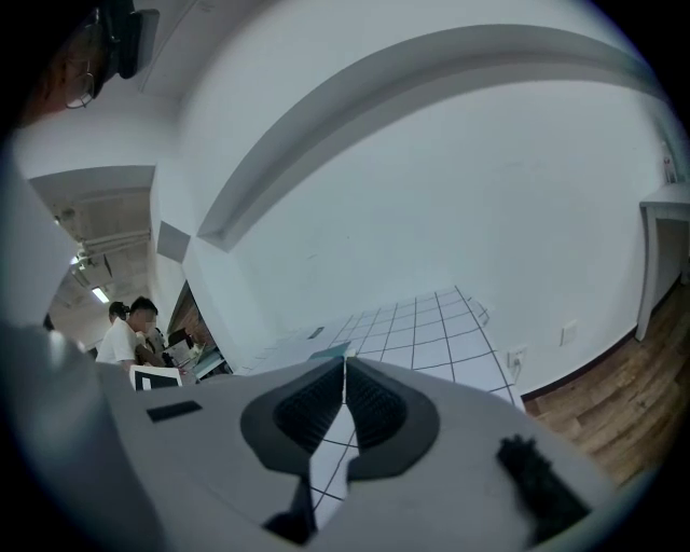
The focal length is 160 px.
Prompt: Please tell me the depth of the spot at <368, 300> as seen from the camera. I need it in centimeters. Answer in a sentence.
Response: The estimated depth of the spot at <368, 300> from the camera is 59.6 cm.

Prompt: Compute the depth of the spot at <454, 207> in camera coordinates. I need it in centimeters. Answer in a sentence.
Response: The distance from the camera to the spot at <454, 207> is 40.4 cm.

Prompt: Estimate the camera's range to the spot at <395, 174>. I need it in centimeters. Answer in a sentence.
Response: The spot at <395, 174> appears at a camera distance of 44.0 cm.

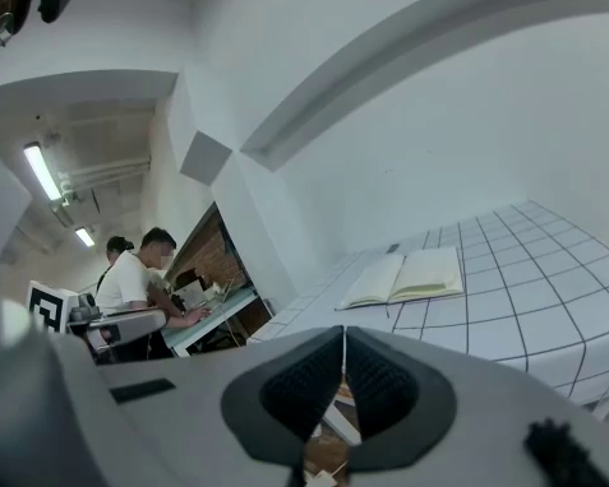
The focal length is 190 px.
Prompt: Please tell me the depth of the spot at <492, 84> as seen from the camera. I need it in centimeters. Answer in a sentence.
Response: The estimated depth of the spot at <492, 84> from the camera is 30.1 cm.

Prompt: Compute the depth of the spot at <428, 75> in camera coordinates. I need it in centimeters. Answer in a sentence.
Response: The distance from the camera to the spot at <428, 75> is 41.8 cm.

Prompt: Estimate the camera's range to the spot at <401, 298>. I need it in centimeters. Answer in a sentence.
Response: The spot at <401, 298> appears at a camera distance of 33.2 cm.

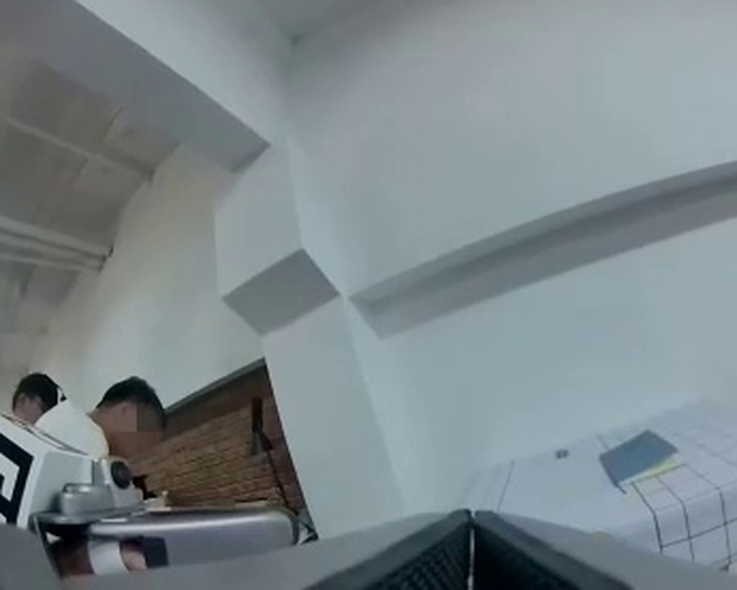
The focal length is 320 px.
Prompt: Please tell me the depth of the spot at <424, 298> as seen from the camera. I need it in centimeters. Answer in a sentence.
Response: The estimated depth of the spot at <424, 298> from the camera is 111.0 cm.

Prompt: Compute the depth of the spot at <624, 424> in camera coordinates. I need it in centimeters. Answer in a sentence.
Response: The distance from the camera to the spot at <624, 424> is 72.2 cm.

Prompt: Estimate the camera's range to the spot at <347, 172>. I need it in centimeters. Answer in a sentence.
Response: The spot at <347, 172> appears at a camera distance of 117.0 cm.

